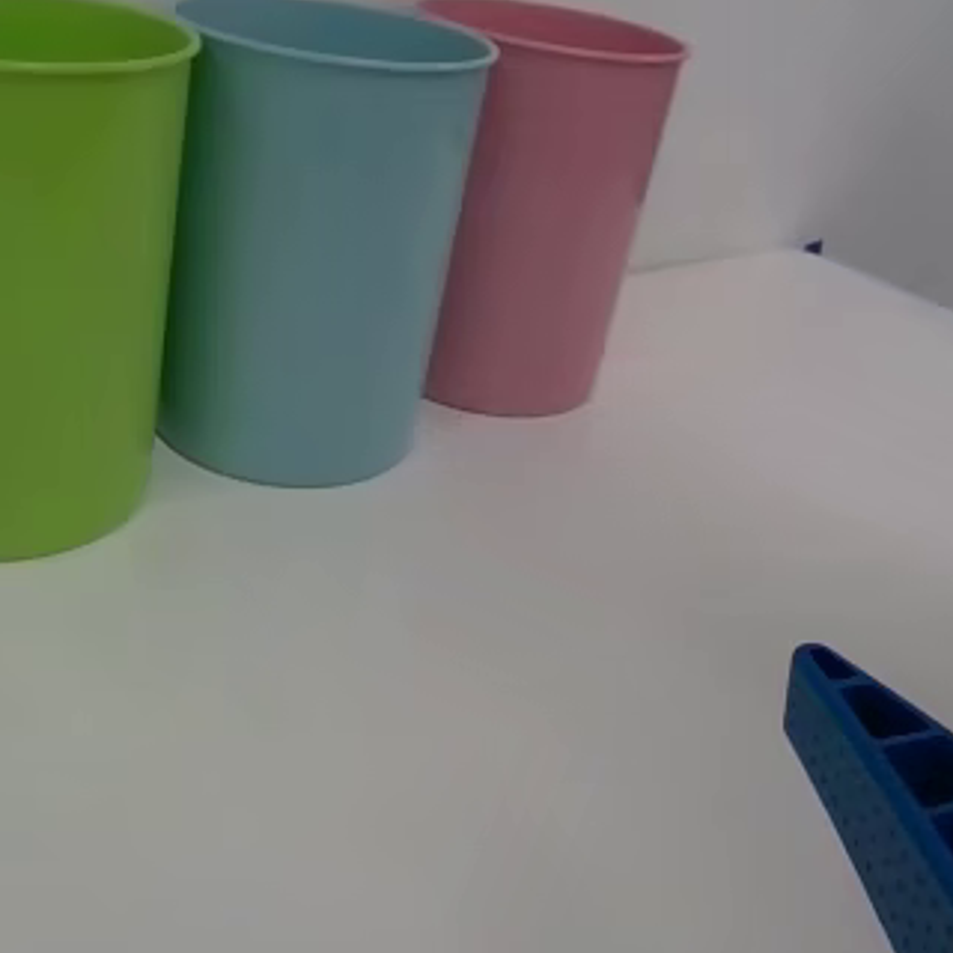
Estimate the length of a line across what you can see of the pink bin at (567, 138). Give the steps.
Actual size ~ 26.4 cm
Edges: (553, 7), (553, 412)
Size in pixels = 412 - 7 = 405 px
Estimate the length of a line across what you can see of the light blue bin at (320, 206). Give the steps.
Actual size ~ 26.8 cm
Edges: (317, 482), (336, 3)
Size in pixels = sqrt((336 - 317)**2 + (482 - 3)**2) = 479 px
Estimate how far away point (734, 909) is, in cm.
40.1
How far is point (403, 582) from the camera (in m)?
0.550
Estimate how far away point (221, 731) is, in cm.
44.7
